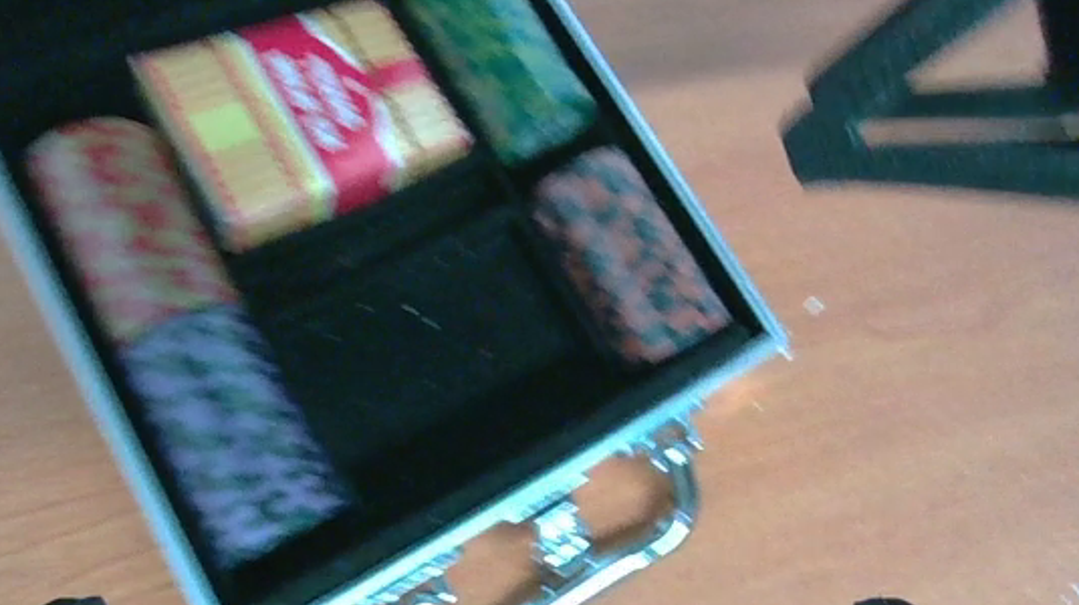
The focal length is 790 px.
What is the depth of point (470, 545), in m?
0.27
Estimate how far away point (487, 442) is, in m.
0.27
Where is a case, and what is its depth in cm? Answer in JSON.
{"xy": [454, 386], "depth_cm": 27.4}
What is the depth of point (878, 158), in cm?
17.0
